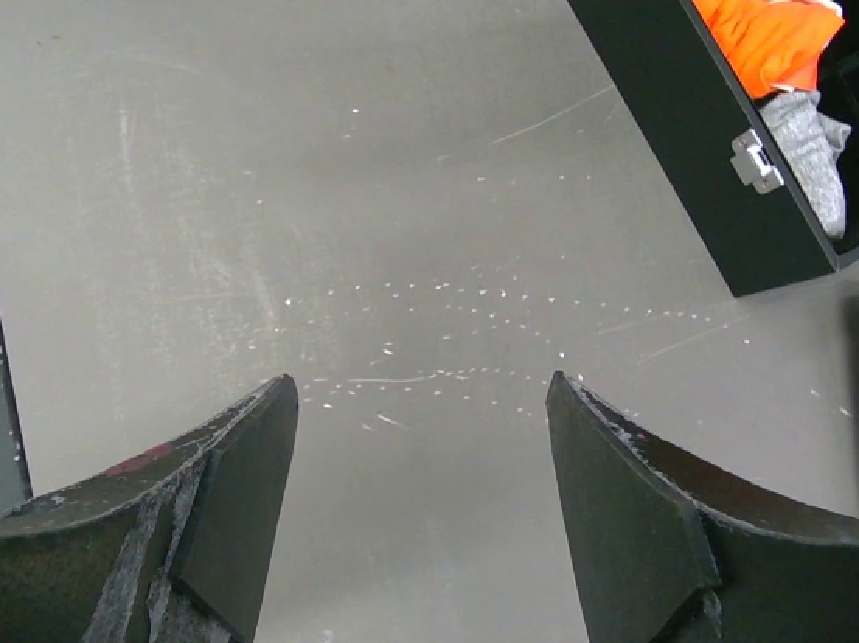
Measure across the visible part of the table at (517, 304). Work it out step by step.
True size ≈ 44.1 cm
Opposite edges: (0, 304), (810, 304)
Size in the image = 810 - 0 = 810 px
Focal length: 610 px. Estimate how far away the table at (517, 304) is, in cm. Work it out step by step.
Distance from the camera = focal length × true size / size in the image = 610 × 44.1 / 810 = 33.2 cm
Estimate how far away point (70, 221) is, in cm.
30.0
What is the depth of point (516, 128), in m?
0.349
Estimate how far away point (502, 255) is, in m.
0.336
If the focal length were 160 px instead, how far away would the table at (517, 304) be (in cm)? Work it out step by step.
Distance from the camera = focal length × true size / size in the image = 160 × 44.1 / 810 = 8.7 cm
